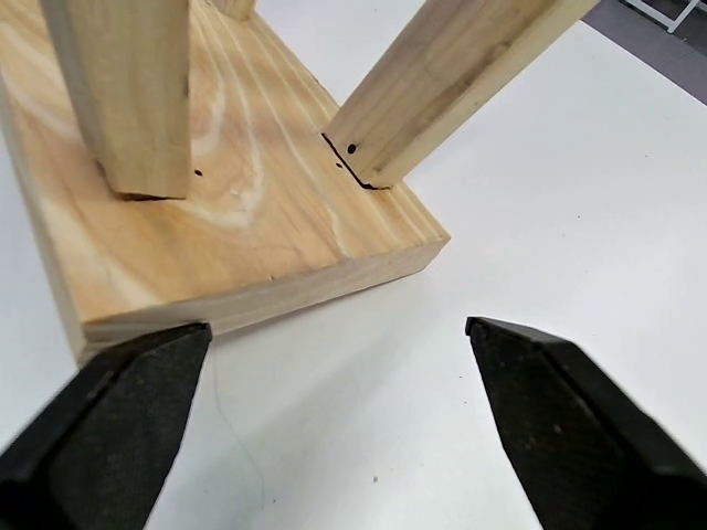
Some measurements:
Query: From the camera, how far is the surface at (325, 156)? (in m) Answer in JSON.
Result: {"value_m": 0.151}
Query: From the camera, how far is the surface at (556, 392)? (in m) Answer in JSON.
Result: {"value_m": 0.062}
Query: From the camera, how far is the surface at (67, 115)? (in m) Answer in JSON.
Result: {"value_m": 0.093}
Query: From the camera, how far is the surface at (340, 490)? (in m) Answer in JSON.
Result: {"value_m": 0.114}
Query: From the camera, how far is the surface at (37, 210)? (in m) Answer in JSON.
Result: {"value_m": 0.079}
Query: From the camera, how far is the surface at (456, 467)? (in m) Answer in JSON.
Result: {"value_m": 0.125}
